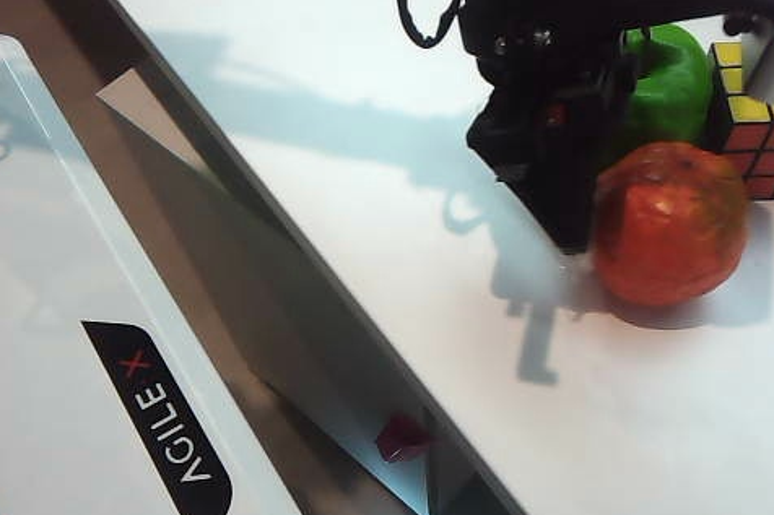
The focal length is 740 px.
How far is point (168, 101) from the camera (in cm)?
67.0
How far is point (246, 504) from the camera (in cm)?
34.2
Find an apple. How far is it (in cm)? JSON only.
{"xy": [665, 78], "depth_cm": 35.5}
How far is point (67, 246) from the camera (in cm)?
42.2
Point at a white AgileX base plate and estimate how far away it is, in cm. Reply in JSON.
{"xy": [54, 431], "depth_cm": 36.3}
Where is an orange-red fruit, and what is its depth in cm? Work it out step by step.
Pixel: (670, 223)
Endpoints: (665, 308), (676, 141)
Size in the image = √((676 - 665)² + (308 - 141)²) = 167 px
Actual size ≈ 7.6 cm
Depth = focal length × actual size / size in the image = 740 × 7.6 / 167 = 33.7 cm
